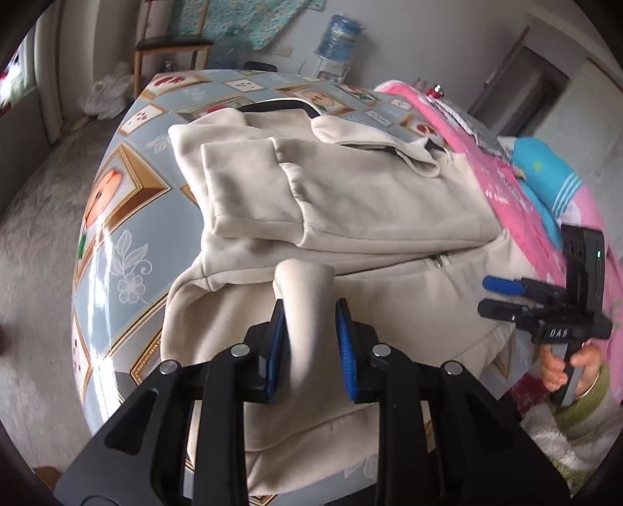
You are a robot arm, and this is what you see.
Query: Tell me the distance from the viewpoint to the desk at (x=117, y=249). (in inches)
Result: 5.3 inches
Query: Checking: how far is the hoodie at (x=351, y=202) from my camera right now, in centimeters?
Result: 22.3 centimeters
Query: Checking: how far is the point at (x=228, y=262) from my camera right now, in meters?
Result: 0.136 meters
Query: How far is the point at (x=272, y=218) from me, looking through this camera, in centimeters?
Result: 16.2 centimeters
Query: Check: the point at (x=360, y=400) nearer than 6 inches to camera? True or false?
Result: true
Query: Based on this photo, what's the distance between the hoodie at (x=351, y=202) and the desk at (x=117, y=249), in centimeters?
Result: 20.7 centimeters
